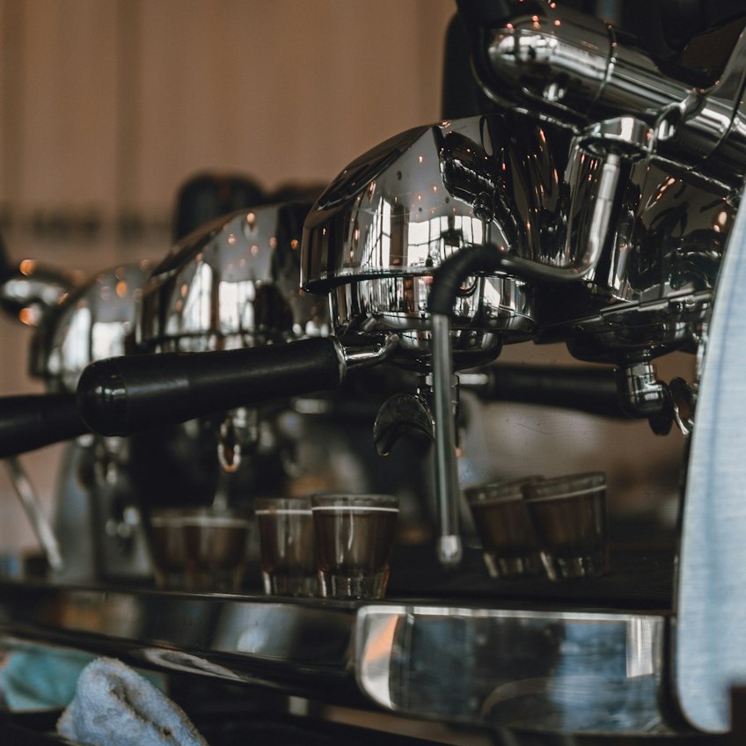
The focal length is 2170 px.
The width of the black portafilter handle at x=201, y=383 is 0.03 m.
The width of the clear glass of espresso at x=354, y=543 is 0.04 m.
